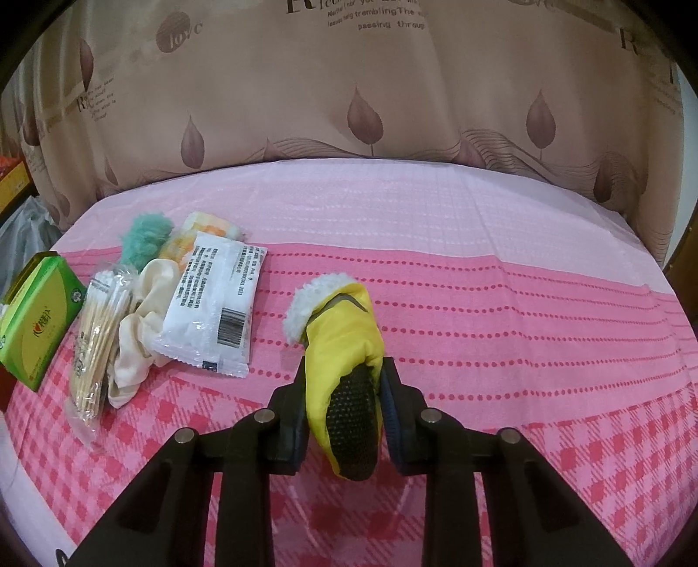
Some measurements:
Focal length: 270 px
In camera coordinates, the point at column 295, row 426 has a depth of 7.4 cm.
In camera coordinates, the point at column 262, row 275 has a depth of 19.8 cm.
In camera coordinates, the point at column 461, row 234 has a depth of 22.0 cm.
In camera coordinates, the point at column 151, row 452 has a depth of 10.2 cm.
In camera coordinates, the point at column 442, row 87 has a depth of 24.2 cm.
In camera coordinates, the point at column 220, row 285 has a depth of 15.5 cm.
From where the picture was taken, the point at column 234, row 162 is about 36.9 cm away.
